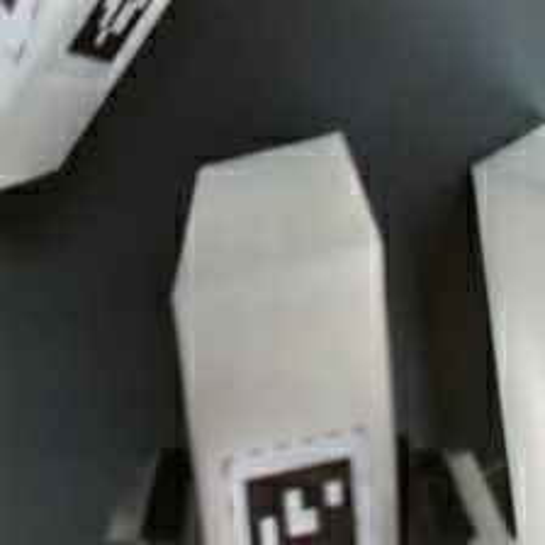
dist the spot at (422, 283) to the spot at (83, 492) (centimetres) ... 10
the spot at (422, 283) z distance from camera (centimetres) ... 10
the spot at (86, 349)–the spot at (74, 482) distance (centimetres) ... 2
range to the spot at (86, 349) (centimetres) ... 10
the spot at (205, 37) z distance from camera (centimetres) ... 9
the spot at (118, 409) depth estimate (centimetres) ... 10
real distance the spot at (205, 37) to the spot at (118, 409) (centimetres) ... 6
